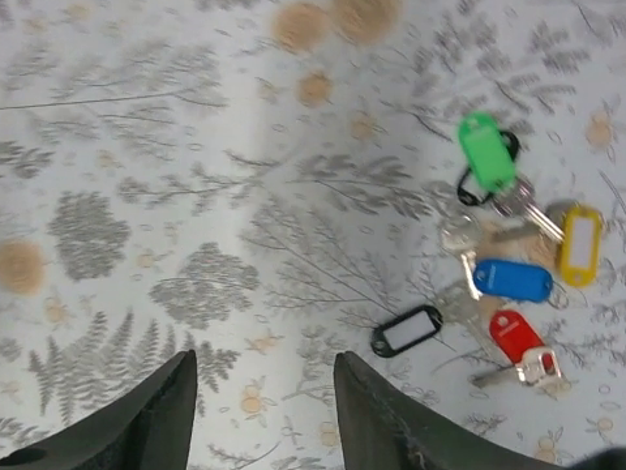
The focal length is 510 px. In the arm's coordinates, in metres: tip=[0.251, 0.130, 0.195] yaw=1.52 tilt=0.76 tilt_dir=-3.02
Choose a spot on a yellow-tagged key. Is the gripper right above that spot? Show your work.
Yellow-tagged key: at (584, 222)
Going straight down, the gripper lands at: (316, 289)
Error right in the image ≈ 0.158 m
Error up in the image ≈ 0.043 m
Image right, in the arm's axes = (cos(yaw), sin(yaw)) = (cos(1.52), sin(1.52)) = (0.051, 0.999)
Image up, in the arm's axes = (-sin(yaw), cos(yaw)) = (-0.999, 0.051)
Move = error right * image right + error up * image up = 0.158 * (0.051, 0.999) + 0.043 * (-0.999, 0.051) = (-0.035, 0.160) m
New position = tip + move = (0.251, 0.130) + (-0.035, 0.160) = (0.216, 0.290) m
Distance to move = sqrt((-0.035)^2 + 0.160^2) = 0.164 m
Lined up (within 0.02 m)? 0.164 >= 0.02, so no
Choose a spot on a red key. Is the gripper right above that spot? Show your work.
Red key: at (509, 329)
Going straight down, the gripper lands at: (316, 289)
Error right in the image ≈ 0.120 m
Error up in the image ≈ -0.023 m
Image right, in the arm's axes = (cos(yaw), sin(yaw)) = (cos(1.52), sin(1.52)) = (0.051, 0.999)
Image up, in the arm's axes = (-sin(yaw), cos(yaw)) = (-0.999, 0.051)
Move = error right * image right + error up * image up = 0.120 * (0.051, 0.999) + (-0.023) * (-0.999, 0.051) = (0.029, 0.119) m
New position = tip + move = (0.251, 0.130) + (0.029, 0.119) = (0.280, 0.249) m
Distance to move = sqrt(0.029^2 + 0.119^2) = 0.122 m
Lined up (within 0.02 m)? 0.122 >= 0.02, so no
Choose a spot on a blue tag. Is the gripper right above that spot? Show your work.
Blue tag: at (506, 278)
Going straight down, the gripper lands at: (316, 289)
Error right in the image ≈ 0.117 m
Error up in the image ≈ 0.010 m
Image right, in the arm's axes = (cos(yaw), sin(yaw)) = (cos(1.52), sin(1.52)) = (0.051, 0.999)
Image up, in the arm's axes = (-sin(yaw), cos(yaw)) = (-0.999, 0.051)
Move = error right * image right + error up * image up = 0.117 * (0.051, 0.999) + 0.010 * (-0.999, 0.051) = (-0.004, 0.117) m
New position = tip + move = (0.251, 0.130) + (-0.004, 0.117) = (0.247, 0.247) m
Distance to move = sqrt((-0.004)^2 + 0.117^2) = 0.117 m
Lined up (within 0.02 m)? 0.117 >= 0.02, so no
